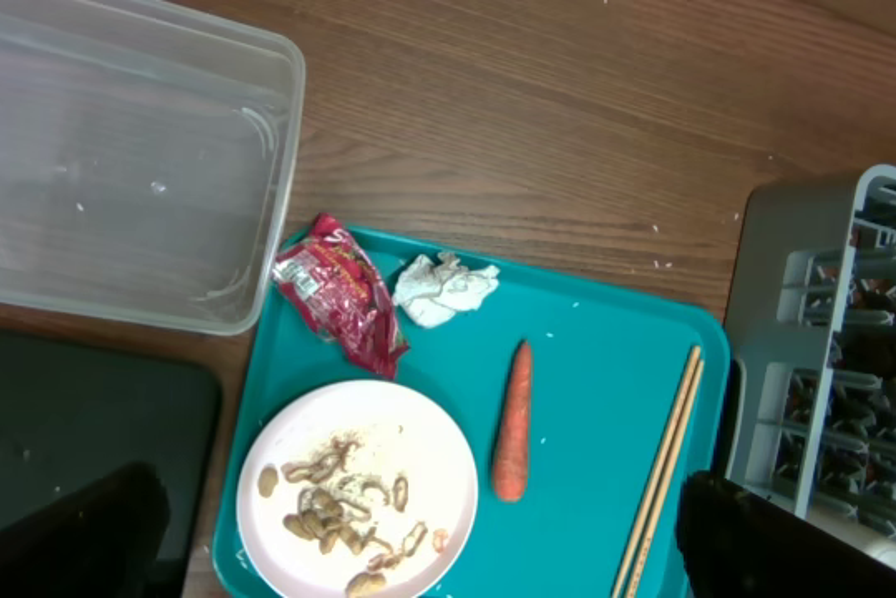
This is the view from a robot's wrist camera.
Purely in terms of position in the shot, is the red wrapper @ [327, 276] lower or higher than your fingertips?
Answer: In the shot, the red wrapper @ [327, 276] appears higher than the fingertips.
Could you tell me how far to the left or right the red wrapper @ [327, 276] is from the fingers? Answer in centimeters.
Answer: It's 7.2 centimeters to the left.
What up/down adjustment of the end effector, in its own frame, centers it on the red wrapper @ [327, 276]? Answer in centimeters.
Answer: You'd move 9.0 centimeters down.
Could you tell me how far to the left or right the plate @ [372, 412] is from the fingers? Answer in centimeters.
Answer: It's 4.0 centimeters to the left.
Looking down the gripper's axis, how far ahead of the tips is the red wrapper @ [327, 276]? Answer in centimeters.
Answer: About 30.1 centimeters, forward only.
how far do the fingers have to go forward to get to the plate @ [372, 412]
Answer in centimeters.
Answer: Something like 27.4 centimeters.
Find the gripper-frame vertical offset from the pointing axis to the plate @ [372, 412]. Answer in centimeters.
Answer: Move 19.6 centimeters down.
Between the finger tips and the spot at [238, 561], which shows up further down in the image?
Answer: In the image, the spot at [238, 561] appears further down.
